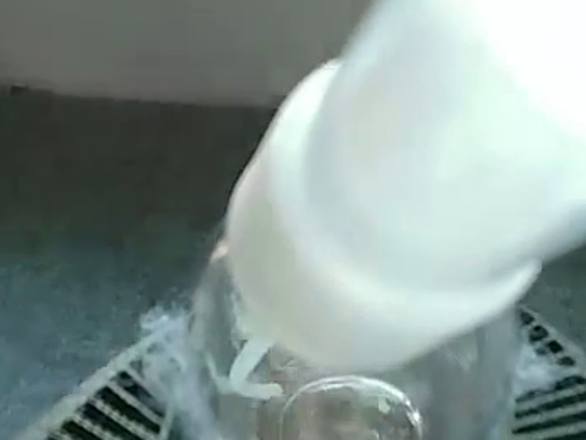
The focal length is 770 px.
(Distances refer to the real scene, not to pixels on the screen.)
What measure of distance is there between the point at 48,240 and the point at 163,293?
100mm

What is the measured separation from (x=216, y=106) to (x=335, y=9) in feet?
0.424

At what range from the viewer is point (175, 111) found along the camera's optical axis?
0.548 metres

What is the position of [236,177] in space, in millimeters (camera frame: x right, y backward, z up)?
(-36, -492, 27)

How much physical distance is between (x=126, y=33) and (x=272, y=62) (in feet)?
0.340

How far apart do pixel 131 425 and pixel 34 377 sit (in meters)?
0.349

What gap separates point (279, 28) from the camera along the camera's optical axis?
1.545ft

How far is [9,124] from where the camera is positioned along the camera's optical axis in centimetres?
57.9

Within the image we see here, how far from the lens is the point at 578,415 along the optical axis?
3.84 inches

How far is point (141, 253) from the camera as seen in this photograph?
46.6 cm

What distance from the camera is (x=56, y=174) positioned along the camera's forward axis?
0.530 metres

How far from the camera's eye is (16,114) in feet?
1.922

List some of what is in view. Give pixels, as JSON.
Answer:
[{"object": "clear round bottle", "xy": [345, 418]}]

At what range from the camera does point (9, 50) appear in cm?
56.2

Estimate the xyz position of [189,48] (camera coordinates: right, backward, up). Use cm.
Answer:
(-6.9, -50.6, 11.4)

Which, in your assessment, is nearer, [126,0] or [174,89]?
[126,0]
